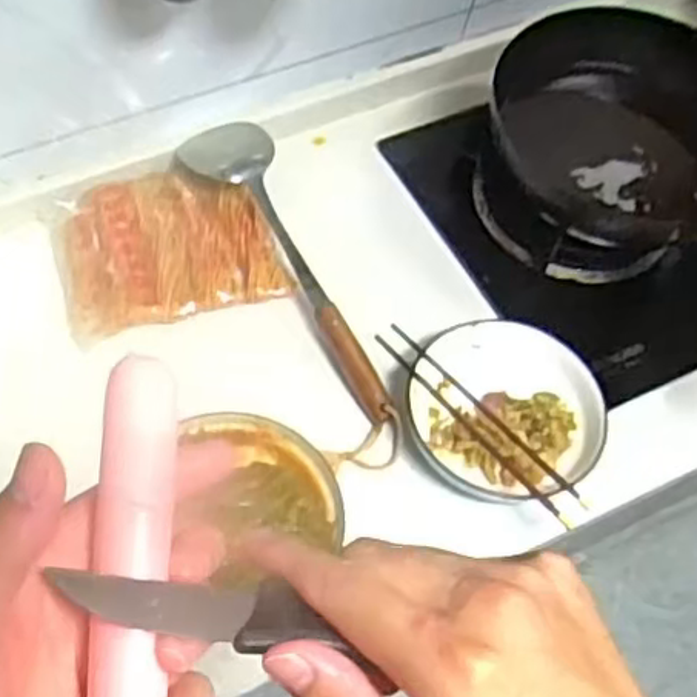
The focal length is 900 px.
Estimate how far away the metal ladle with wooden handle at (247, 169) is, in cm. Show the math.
Edges: (184, 142), (394, 418)
True size ~ 35.7 cm
Size in the image = sqrt((394 - 184)**2 + (418 - 142)**2) = 347 px
Distance = focal length * true size / size in the image = 900 * 35.7 / 347 = 92.6 cm
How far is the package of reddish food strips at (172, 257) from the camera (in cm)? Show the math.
Edges: (59, 272), (265, 224)
True size ~ 22.5 cm
Size in the image = sqrt((265 - 59)**2 + (272 - 224)**2) = 212 px
Distance = focal length * true size / size in the image = 900 * 22.5 / 212 = 95.5 cm
